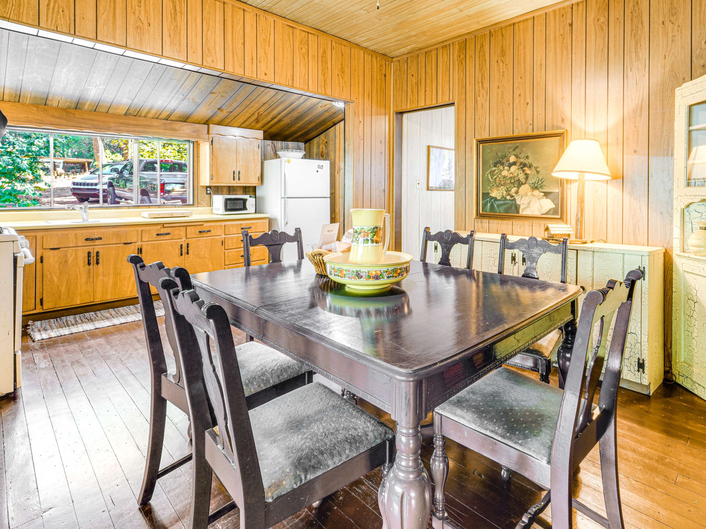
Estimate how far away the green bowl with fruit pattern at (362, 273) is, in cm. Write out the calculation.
Edges: (326, 270), (409, 270)
Actual size ≈ 32.2 cm
Size in pixels = 409 - 326 = 83 px
Focal length ≈ 420 px
Distance from the camera = focal length · actual size / size in pixels = 420 · 32.2 / 83 = 162.9 cm
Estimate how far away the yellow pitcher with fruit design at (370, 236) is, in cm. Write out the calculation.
Edges: (370, 209), (370, 264)
Actual size ≈ 21.9 cm
Size in pixels = 264 - 209 = 55 px
Distance from the camera = focal length · actual size / size in pixels = 420 · 21.9 / 55 = 167.2 cm
